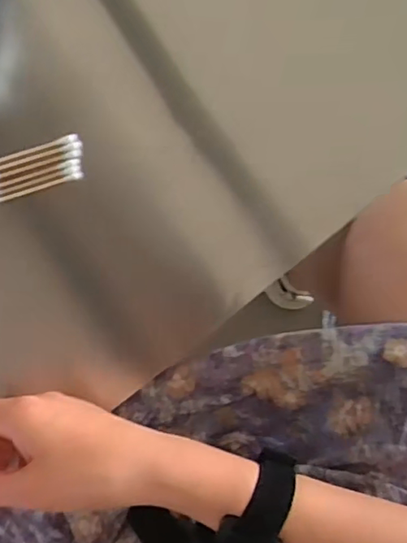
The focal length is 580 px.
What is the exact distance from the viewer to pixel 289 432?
1.429 feet

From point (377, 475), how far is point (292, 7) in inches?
23.18

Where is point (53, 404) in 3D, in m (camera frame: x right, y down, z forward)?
(-0.086, 0.076, 0.329)

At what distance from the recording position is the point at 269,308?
904mm

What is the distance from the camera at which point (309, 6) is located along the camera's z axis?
71.8 cm

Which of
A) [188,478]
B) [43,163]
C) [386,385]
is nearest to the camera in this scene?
[188,478]

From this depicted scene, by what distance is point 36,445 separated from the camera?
31.4 centimetres

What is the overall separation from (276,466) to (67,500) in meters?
0.116

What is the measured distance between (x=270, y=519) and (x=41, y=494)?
0.406 feet

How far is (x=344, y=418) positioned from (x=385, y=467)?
41 mm

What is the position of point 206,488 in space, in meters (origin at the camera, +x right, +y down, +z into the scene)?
(0.002, 0.114, 0.302)

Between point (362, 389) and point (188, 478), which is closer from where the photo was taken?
point (188, 478)

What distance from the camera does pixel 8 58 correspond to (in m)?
0.440

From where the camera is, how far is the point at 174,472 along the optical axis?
0.305 metres

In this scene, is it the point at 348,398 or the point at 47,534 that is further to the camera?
the point at 47,534

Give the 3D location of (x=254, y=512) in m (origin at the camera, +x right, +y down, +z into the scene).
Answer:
(0.027, 0.128, 0.307)

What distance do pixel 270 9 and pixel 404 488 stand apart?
618 millimetres

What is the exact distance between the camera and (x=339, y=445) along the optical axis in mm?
385

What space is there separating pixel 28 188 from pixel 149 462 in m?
0.214

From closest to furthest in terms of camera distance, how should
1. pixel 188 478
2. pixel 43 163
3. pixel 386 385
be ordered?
1. pixel 188 478
2. pixel 386 385
3. pixel 43 163

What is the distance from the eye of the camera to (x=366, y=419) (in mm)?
373

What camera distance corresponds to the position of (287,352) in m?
0.401

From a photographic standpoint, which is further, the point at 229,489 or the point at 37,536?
the point at 37,536
